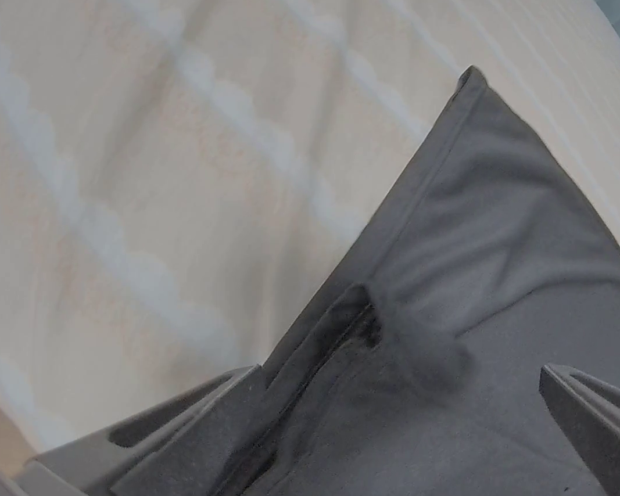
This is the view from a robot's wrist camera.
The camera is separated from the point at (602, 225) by 199mm.
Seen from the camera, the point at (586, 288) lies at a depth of 177mm.
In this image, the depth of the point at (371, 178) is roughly 147mm.
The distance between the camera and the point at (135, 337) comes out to 112mm.
